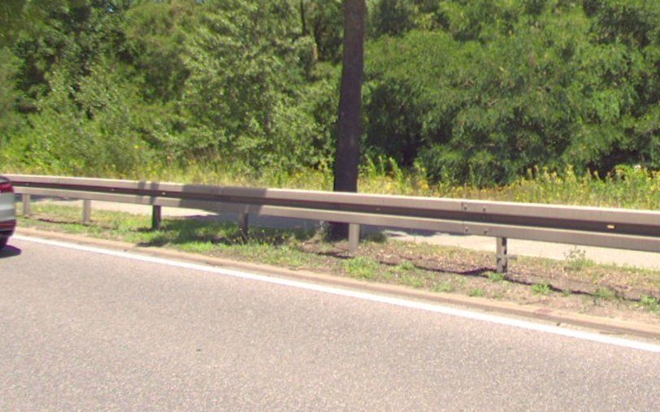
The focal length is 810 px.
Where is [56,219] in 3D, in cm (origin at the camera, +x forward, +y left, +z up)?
(958, 295, -11)

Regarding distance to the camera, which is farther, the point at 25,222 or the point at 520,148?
the point at 520,148

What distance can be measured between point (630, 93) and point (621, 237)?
14.0 metres

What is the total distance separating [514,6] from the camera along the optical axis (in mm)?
19035

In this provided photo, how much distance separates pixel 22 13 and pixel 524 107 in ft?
42.2

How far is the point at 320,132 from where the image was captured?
24152 millimetres

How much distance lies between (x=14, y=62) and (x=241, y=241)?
3815 cm

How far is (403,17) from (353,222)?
2029cm

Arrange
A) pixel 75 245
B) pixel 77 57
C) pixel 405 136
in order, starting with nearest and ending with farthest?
pixel 75 245 < pixel 405 136 < pixel 77 57

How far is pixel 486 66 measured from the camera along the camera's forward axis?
17563 mm

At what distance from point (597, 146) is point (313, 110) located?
35.6 feet

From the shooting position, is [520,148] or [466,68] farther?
[520,148]

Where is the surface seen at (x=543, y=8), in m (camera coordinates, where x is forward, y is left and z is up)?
(19.73, -5.42, 4.85)

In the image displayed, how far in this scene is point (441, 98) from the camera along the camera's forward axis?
17867mm

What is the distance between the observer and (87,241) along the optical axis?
11515 mm

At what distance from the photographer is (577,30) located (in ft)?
61.1

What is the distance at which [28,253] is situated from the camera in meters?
9.93

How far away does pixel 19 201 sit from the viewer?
9239 mm

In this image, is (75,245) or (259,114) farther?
(259,114)

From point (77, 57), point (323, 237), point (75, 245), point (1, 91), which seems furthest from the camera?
point (77, 57)

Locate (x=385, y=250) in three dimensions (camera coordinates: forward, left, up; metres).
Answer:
(9.40, -0.67, -0.49)

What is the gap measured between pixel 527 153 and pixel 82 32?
37162mm

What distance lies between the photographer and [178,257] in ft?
32.1
